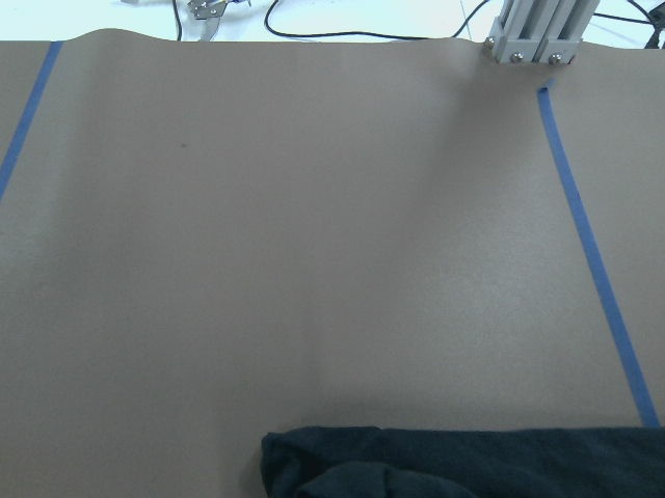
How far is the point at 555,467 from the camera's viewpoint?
0.799 feet

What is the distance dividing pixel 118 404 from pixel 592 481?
0.249 meters

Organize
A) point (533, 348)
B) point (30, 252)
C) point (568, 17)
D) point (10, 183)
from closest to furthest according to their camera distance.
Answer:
1. point (533, 348)
2. point (30, 252)
3. point (10, 183)
4. point (568, 17)

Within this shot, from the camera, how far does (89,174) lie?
1.103ft

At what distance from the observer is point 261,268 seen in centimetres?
30.6

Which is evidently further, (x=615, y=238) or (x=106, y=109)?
(x=106, y=109)

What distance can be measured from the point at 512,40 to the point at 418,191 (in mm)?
153

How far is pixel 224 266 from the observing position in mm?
306

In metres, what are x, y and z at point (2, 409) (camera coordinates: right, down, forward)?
(-0.178, 0.085, 0.258)

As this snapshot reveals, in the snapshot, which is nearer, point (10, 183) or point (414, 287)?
point (414, 287)

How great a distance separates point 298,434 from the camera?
0.252 m

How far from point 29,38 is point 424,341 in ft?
1.881

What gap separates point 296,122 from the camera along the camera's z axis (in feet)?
1.205

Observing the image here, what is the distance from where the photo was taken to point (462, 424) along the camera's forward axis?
0.261m

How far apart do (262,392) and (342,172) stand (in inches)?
6.38

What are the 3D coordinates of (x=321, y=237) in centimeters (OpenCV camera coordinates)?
(-0.8, -1.0, 31.8)

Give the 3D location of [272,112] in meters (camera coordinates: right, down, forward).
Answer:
(-0.046, -0.107, 0.372)

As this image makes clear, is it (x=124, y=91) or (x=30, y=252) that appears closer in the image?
(x=30, y=252)

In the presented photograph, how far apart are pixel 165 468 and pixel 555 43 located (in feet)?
1.321

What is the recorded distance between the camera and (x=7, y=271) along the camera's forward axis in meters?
0.298

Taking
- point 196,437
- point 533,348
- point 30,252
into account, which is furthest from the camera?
point 30,252

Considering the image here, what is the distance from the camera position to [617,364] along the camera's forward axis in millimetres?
281

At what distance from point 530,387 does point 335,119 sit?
23.1 centimetres
